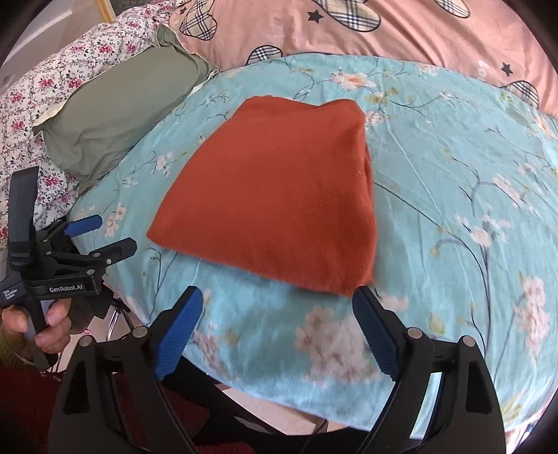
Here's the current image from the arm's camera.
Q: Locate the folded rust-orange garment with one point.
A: x=279, y=206
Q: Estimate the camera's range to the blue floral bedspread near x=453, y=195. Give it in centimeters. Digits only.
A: 16.9
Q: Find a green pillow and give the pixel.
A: x=115, y=104
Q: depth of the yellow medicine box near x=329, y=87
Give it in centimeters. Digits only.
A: Not found.
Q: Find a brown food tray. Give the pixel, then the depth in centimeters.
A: No brown food tray visible.
